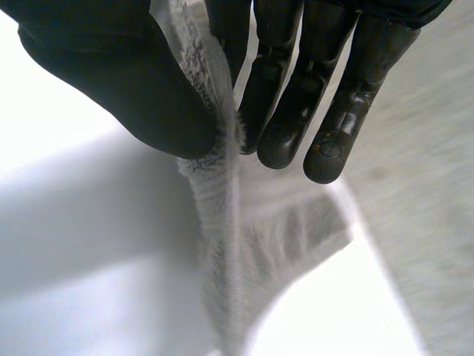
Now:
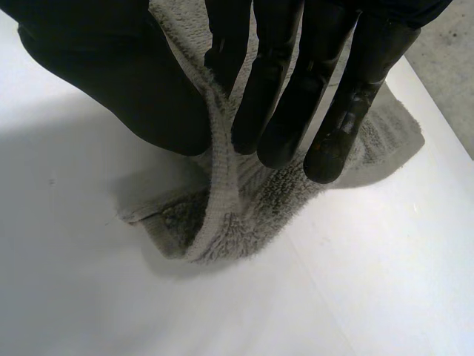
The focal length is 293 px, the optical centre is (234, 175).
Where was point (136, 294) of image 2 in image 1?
out of view
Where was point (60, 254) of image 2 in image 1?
out of view
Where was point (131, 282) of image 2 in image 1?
out of view
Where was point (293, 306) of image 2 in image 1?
out of view
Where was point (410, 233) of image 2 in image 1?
out of view
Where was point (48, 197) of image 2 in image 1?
out of view
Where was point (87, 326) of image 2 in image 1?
out of view
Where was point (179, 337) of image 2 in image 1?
out of view
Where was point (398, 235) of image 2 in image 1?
out of view
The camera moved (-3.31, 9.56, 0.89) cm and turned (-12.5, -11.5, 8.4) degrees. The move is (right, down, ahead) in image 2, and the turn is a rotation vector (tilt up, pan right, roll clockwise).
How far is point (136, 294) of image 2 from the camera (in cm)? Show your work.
Match in image 1: out of view, so can't triangulate
Depth by eye ≈ 11.4 cm
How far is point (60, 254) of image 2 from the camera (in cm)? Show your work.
Match in image 1: out of view, so can't triangulate
Depth by eye ≈ 10.5 cm
